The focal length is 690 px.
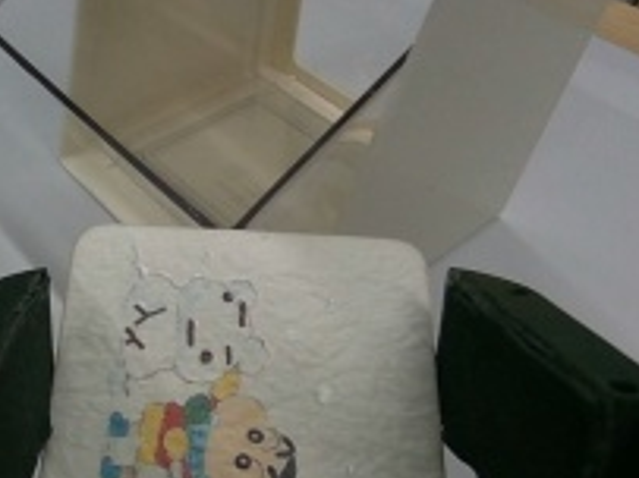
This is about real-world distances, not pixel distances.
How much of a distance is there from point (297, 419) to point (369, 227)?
12.2 centimetres

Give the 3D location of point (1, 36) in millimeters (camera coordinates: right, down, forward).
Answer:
(-105, -68, 214)

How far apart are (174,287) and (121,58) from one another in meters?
0.203

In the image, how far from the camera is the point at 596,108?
36.8cm

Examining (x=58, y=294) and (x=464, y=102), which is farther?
(x=58, y=294)

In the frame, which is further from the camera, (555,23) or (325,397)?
(555,23)

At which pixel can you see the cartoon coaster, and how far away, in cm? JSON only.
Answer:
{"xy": [243, 441], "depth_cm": 8.5}

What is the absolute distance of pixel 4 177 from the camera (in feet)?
0.895

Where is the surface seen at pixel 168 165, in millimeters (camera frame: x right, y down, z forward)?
(-64, -32, 286)

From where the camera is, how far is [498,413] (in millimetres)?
84

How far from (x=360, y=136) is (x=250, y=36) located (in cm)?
16.6

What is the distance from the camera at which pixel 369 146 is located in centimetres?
17.9

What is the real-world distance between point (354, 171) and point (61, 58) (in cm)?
13.1

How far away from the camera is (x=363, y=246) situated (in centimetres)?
10.3

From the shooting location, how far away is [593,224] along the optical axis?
1.003 ft

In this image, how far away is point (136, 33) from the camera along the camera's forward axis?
10.63 inches

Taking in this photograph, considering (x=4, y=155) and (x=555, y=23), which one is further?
(x=4, y=155)

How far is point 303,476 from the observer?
8.5 cm
